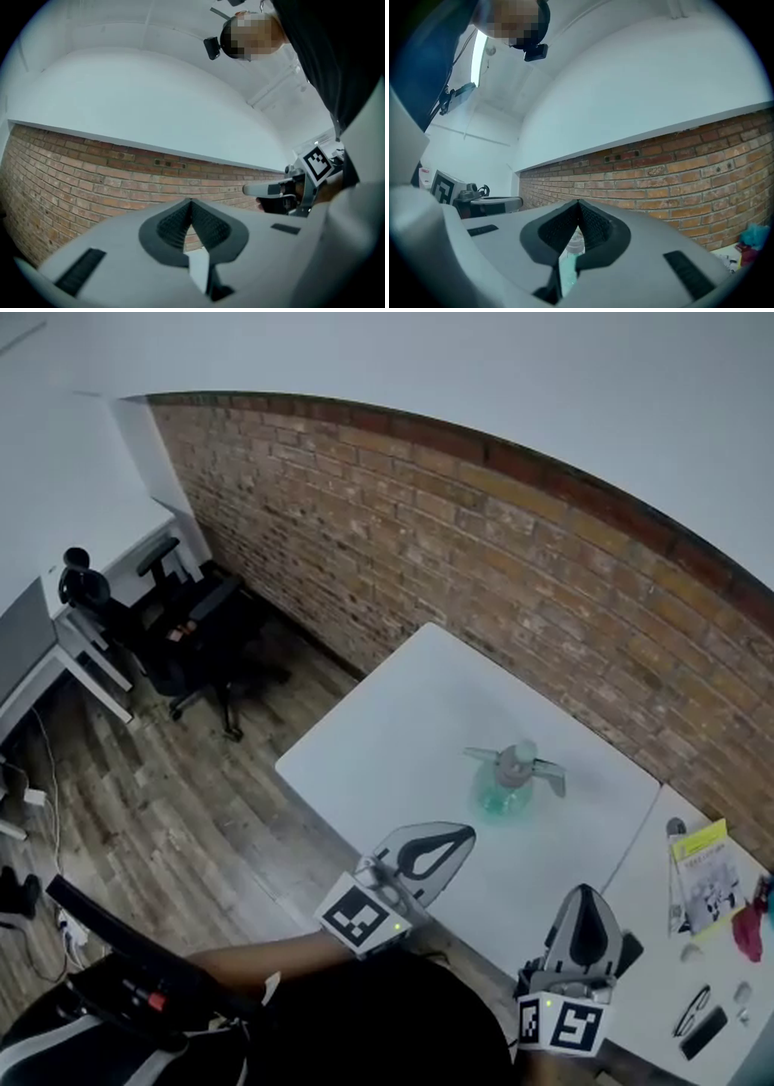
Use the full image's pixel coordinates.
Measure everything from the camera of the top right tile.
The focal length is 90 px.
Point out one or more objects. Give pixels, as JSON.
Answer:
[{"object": "bottle", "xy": [571, 246]}]

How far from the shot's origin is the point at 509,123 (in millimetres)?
2180

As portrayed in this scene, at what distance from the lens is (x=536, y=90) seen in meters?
1.688

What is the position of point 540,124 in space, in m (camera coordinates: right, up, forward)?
(-0.566, 0.476, 1.241)

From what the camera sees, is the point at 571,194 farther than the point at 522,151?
No

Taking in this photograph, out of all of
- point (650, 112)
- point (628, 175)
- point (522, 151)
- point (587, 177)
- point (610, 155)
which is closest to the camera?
point (650, 112)

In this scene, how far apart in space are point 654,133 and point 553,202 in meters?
1.038

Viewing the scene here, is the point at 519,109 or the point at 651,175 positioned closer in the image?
the point at 651,175

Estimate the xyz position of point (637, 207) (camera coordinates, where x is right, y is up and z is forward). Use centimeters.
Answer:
(32.0, -27.8, 40.8)

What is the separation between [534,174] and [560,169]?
69.8cm

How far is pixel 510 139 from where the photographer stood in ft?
7.050

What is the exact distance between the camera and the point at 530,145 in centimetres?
137.2

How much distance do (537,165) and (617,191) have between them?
3.171ft

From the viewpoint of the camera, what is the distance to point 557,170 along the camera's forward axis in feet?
3.141

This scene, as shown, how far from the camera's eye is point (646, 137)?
393 millimetres

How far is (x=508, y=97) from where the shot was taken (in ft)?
5.609

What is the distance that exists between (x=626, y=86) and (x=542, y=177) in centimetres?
128.2

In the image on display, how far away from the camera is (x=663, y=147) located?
0.378 metres
